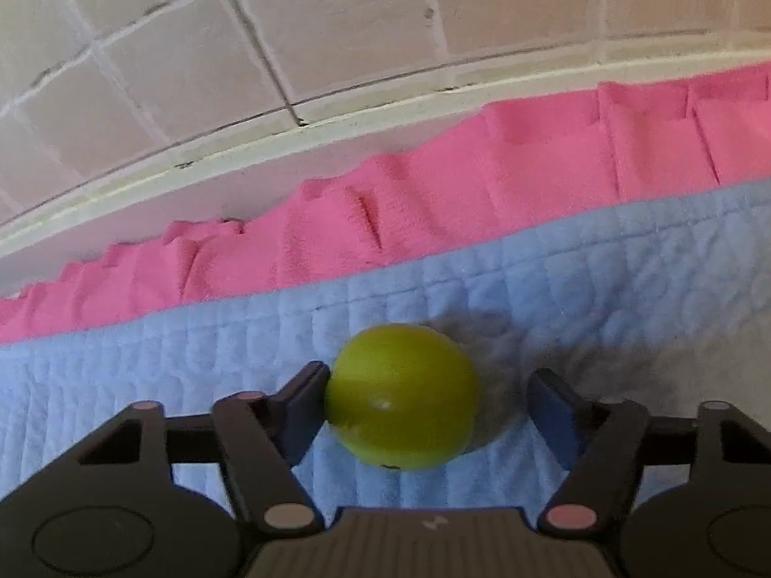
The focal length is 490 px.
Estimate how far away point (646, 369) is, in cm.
14.5
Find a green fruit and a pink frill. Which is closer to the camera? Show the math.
Green fruit: pixel (402, 397), depth ~ 12.5 cm
Pink frill: pixel (496, 190), depth ~ 19.3 cm
Comparison: 12.5 < 19.3
Closer to the camera: green fruit
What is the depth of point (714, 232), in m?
0.164
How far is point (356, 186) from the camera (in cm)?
21.4
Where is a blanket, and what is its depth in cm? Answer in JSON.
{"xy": [722, 255], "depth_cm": 15.8}
